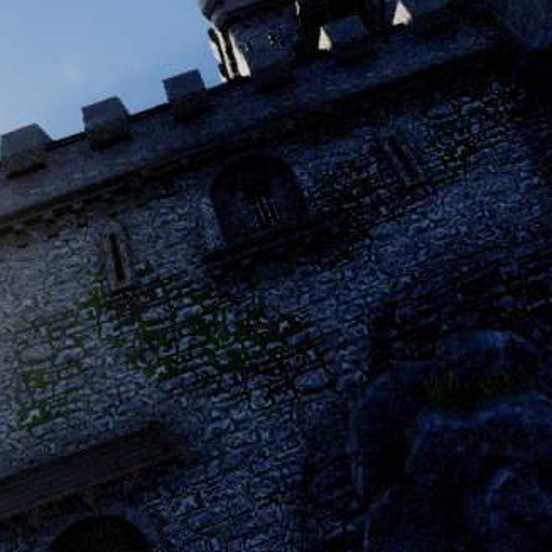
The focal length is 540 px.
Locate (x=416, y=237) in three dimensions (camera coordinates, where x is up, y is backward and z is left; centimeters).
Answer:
(110, -1531, -401)

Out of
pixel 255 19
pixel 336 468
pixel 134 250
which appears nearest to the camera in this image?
pixel 336 468

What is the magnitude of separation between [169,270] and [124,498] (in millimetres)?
6421

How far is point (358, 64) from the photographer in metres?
19.0

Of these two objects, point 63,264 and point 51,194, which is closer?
point 63,264

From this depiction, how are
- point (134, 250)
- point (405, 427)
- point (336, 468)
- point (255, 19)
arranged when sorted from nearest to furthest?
point (405, 427) → point (336, 468) → point (134, 250) → point (255, 19)

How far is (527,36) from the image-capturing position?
20941mm

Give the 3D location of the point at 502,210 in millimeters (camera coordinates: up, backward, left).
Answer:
(1876, -15279, -6480)

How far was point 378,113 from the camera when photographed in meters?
18.1

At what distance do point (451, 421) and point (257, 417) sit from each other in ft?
18.9

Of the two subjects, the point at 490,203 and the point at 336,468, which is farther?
the point at 490,203

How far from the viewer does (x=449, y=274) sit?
14338 millimetres

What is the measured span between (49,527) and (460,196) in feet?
45.7

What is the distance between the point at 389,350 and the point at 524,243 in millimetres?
4760

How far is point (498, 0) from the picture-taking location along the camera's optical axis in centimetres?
2205

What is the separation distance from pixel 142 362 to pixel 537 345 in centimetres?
985

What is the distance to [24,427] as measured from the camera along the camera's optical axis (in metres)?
14.3

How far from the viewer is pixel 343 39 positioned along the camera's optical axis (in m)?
19.0

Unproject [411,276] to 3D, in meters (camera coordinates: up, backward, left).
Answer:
(-0.01, -14.68, -3.71)

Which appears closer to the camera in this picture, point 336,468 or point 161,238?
point 336,468

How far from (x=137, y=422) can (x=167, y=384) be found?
4.00ft

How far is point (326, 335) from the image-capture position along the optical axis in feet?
46.6

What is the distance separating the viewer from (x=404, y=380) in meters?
10.7
